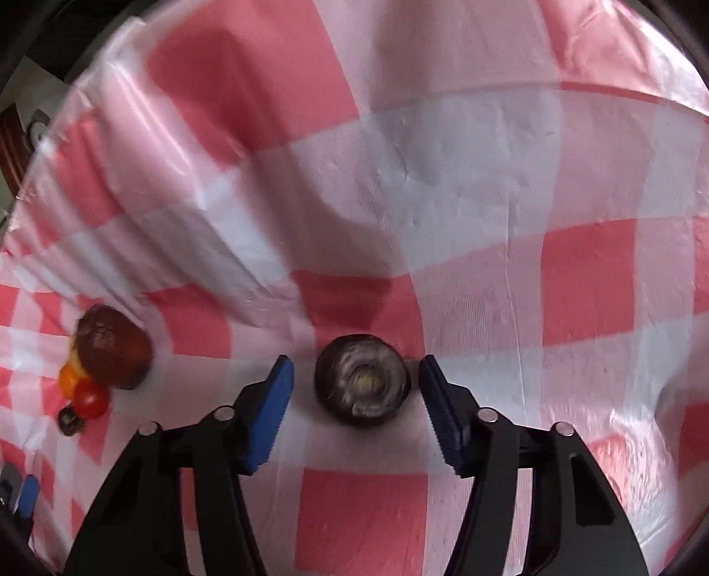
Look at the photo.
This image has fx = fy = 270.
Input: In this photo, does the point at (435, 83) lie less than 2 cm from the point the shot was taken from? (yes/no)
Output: No.
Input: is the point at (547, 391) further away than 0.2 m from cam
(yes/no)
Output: No.
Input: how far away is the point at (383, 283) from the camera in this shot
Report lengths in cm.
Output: That's 10.5 cm.
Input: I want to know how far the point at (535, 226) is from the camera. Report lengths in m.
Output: I'd estimate 0.079 m.
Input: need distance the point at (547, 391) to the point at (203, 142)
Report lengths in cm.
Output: My estimate is 17.3 cm.
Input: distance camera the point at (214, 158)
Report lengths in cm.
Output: It's about 7.2 cm away.
